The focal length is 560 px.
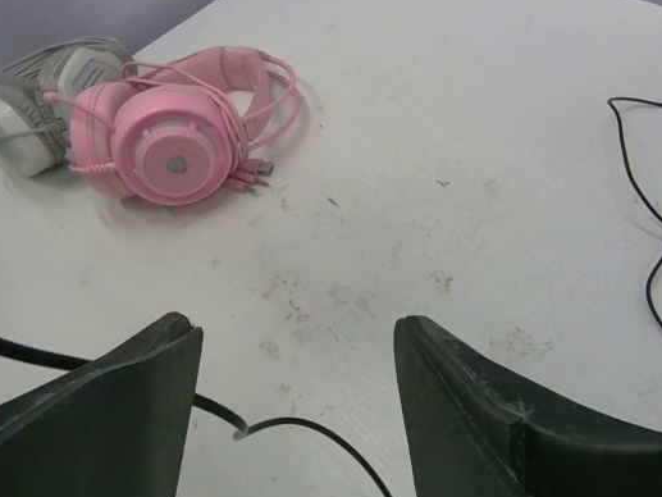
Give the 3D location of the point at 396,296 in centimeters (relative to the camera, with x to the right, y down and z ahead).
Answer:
(4.7, 3.5, 40.8)

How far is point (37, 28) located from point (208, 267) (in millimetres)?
420

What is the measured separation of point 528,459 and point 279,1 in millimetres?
707

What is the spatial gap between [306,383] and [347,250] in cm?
11.3

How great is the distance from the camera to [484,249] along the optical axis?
0.415 meters

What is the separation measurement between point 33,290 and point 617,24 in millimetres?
589

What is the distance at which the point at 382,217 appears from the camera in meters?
0.454

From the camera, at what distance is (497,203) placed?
43.7 cm

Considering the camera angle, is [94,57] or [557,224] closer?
[557,224]

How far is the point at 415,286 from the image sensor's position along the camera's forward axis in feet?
1.344

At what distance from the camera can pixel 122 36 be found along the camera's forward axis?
72.0 cm

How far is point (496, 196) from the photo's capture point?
1.445 feet

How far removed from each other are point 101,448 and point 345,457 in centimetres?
28.9

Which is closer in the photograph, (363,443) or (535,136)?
(363,443)

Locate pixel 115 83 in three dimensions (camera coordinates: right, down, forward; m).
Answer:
(-0.192, -0.147, 0.489)

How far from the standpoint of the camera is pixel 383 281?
418 millimetres

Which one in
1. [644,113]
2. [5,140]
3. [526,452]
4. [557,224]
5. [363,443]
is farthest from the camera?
[5,140]

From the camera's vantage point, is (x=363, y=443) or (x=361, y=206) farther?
(x=361, y=206)

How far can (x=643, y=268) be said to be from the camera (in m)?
0.379

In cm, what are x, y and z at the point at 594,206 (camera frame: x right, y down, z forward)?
(19.3, -3.0, 41.5)

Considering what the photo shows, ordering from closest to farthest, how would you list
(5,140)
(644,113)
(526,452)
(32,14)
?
1. (526,452)
2. (644,113)
3. (5,140)
4. (32,14)

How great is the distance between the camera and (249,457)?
361mm

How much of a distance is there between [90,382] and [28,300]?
46.3 centimetres
